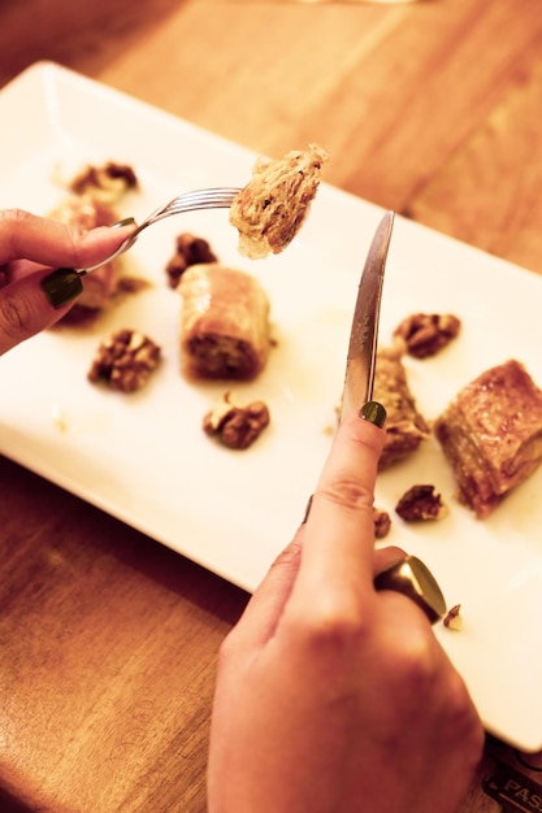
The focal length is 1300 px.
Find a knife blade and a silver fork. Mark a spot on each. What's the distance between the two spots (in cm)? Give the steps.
Knife blade: at (367, 321), depth: about 49.0 cm
Silver fork: at (169, 209), depth: about 53.8 cm
Difference in the image plane: about 9.3 cm
Depth difference = 53.8 - 49.0 = 4.8 cm
Total distance = sqrt(difference in the image plane^2 + depth difference^2) = sqrt(9.3^2 + 4.8^2) = 10.5 cm
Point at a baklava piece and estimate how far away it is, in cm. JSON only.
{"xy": [398, 408], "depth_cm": 54.5}
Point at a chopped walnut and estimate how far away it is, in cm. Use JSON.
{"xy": [125, 360], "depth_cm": 56.7}
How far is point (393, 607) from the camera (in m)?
0.419
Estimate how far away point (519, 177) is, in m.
0.658
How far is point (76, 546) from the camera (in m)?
0.538
